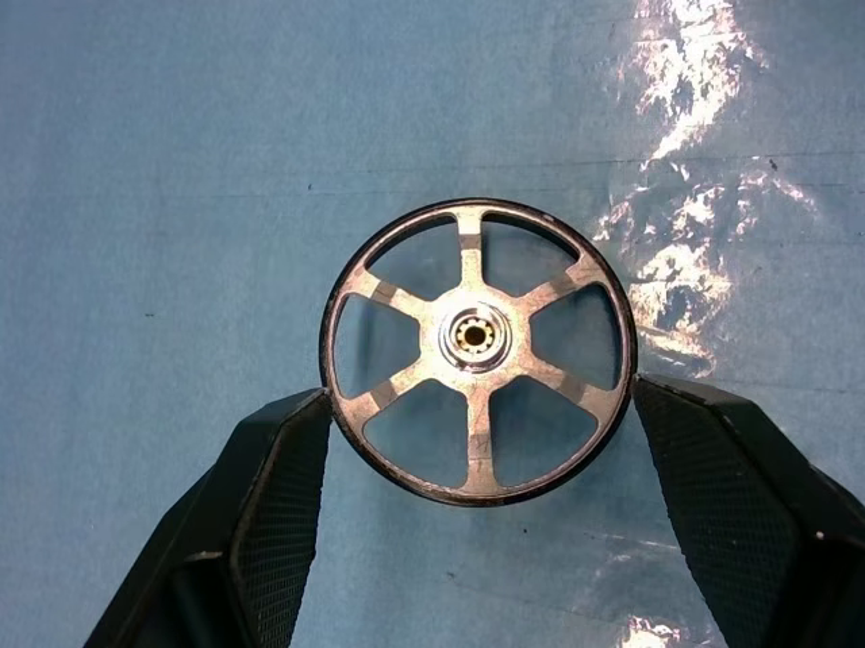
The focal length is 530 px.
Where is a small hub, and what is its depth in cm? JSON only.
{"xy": [476, 334], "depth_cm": 13.1}
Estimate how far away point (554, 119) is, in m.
0.159
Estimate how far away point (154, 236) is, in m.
0.202
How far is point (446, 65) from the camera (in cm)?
17.1
